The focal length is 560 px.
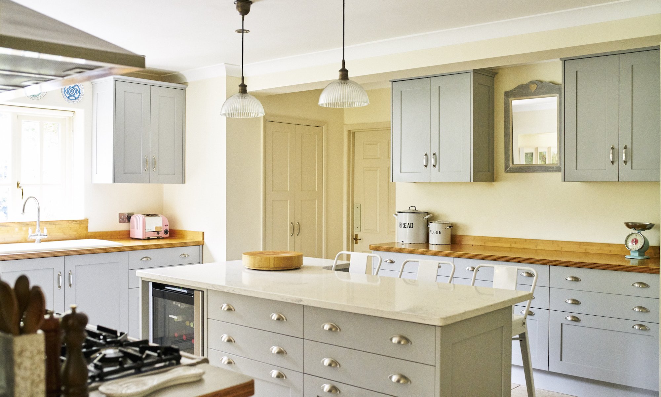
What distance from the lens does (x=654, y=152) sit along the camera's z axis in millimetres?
3729

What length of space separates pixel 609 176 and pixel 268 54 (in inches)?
111

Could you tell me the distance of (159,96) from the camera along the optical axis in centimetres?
532

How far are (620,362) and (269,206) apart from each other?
3.43 metres

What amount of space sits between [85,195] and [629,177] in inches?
178

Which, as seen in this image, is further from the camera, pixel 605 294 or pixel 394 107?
pixel 394 107

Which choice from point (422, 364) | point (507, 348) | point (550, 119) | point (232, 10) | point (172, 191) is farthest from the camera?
point (172, 191)

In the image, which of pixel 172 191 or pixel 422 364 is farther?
pixel 172 191

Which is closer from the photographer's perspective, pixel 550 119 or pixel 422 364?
pixel 422 364

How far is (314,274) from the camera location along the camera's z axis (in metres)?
3.24

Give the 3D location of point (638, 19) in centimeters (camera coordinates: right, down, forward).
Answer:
(180, -104, 328)

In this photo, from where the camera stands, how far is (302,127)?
6.15 meters

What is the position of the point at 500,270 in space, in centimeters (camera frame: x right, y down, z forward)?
(102, 43, 335)

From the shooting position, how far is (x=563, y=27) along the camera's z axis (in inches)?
139

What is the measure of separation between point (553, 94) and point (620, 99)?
2.14ft

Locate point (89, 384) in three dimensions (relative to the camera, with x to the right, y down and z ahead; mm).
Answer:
(-644, 497, 1496)

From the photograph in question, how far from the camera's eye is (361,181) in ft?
21.4

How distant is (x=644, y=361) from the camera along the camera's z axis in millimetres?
3568

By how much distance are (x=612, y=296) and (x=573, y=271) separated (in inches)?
11.0

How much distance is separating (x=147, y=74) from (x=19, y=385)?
4.85 meters

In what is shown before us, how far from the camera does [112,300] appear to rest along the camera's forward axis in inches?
186

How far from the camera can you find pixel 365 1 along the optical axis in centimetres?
334

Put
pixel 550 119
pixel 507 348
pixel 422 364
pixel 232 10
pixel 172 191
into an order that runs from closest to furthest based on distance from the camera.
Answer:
pixel 422 364
pixel 507 348
pixel 232 10
pixel 550 119
pixel 172 191
